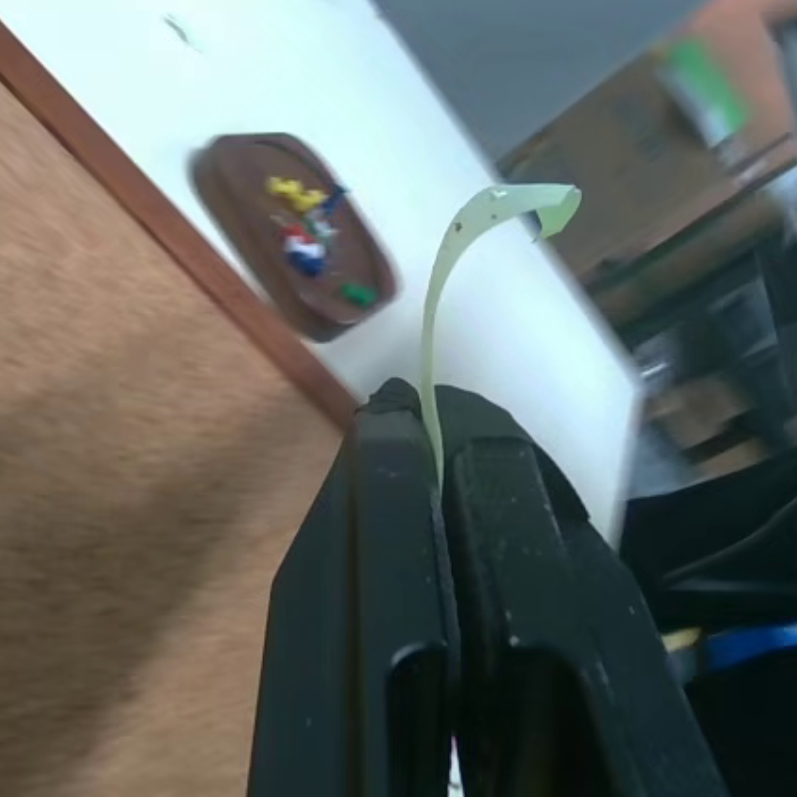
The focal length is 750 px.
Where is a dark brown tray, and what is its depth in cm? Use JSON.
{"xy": [252, 191], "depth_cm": 28.7}
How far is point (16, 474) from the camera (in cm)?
14.4
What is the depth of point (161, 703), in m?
0.142
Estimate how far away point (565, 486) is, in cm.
7.5
